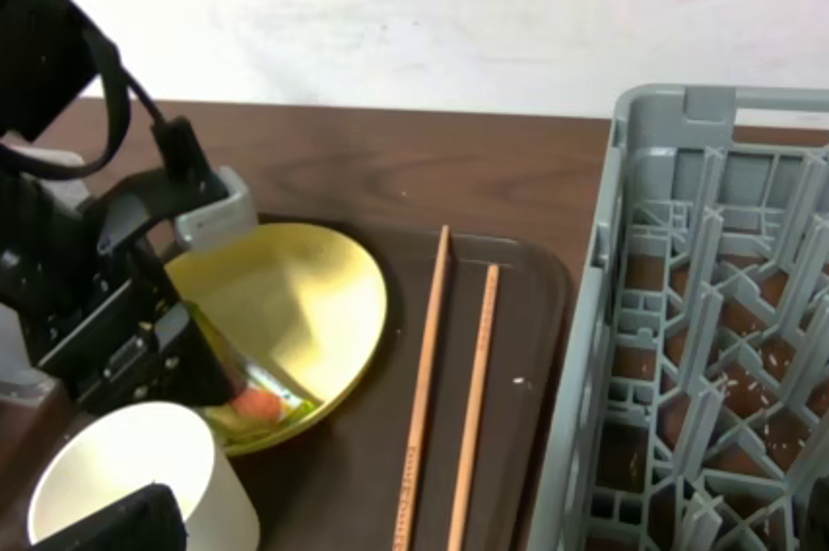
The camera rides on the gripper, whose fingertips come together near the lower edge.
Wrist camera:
the yellow plate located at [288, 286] vs the cup located at [146, 447] closer to fingers: The cup.
